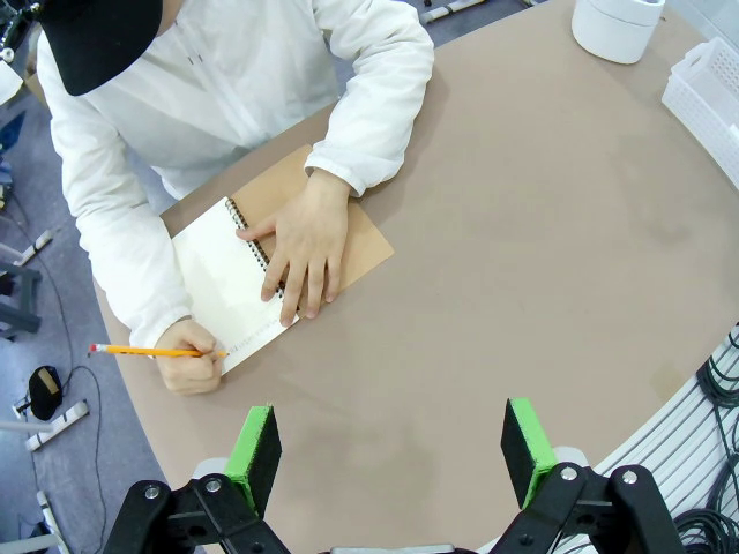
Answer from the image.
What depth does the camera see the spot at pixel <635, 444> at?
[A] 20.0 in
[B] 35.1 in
[A]
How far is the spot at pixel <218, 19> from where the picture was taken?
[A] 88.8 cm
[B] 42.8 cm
[B]
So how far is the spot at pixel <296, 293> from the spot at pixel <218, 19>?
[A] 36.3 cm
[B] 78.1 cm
[A]
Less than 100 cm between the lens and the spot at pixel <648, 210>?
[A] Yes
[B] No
[A]
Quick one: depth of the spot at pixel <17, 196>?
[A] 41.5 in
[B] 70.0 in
[B]
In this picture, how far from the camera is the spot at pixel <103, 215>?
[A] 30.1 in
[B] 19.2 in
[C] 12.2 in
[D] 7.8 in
[B]
